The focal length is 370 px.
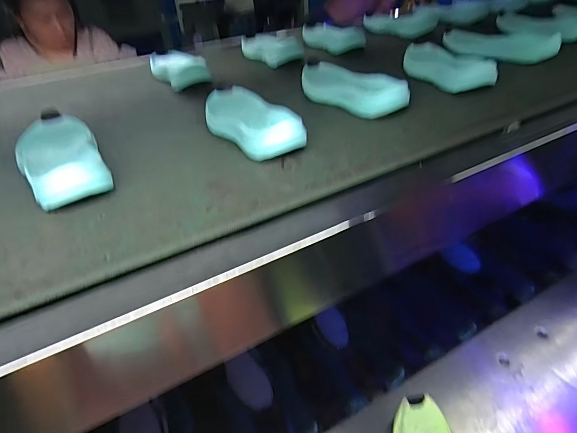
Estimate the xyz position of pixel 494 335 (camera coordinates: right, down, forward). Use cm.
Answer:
(41.3, 23.8, 73.9)

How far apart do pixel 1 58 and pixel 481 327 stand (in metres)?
1.564

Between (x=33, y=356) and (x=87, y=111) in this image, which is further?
(x=87, y=111)

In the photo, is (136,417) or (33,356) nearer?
(33,356)

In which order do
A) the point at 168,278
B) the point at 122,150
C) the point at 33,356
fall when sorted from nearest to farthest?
the point at 33,356 < the point at 168,278 < the point at 122,150

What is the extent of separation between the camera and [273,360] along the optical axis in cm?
70.7

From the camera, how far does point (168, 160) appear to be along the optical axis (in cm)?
45.3

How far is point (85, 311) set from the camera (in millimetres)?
263

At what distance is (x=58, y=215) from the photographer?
36.9 centimetres

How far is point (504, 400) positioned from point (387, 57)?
0.658 m

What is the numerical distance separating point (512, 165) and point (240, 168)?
0.750 m

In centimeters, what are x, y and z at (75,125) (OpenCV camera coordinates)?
(-28.7, -12.3, 49.6)

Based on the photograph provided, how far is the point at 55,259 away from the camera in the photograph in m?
0.319

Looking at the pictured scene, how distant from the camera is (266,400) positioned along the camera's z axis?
660mm

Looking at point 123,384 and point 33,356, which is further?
point 123,384

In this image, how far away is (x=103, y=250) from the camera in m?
0.321

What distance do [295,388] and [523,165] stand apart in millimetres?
743

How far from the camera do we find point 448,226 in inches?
35.26

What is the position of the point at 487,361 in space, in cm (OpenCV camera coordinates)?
(36.4, 26.6, 67.4)

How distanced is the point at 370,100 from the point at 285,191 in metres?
0.230

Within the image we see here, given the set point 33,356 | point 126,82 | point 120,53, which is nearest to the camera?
point 33,356

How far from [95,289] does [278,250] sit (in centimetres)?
14.6

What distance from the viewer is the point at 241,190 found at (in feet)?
1.266
